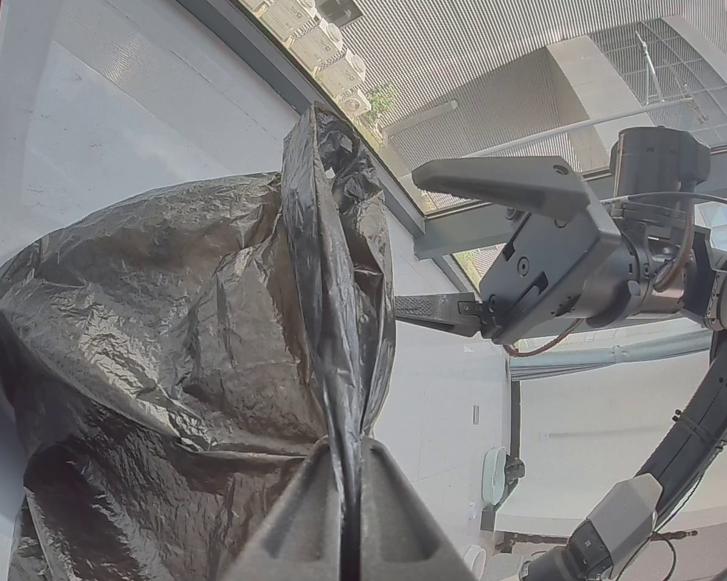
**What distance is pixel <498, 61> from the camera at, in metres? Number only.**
0.649

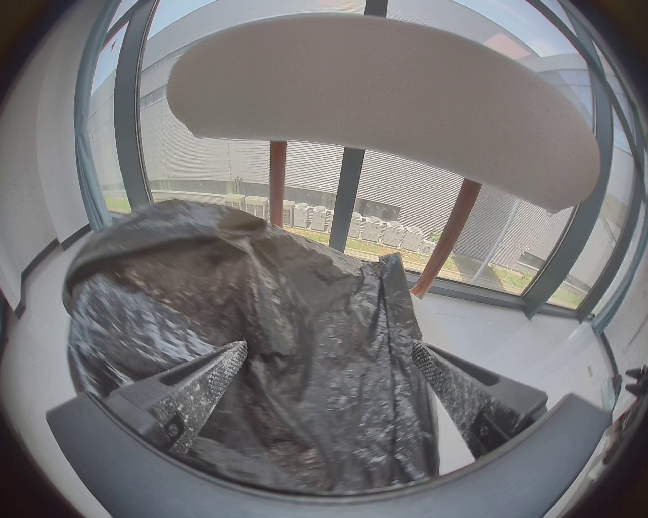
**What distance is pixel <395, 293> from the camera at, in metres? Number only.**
0.192

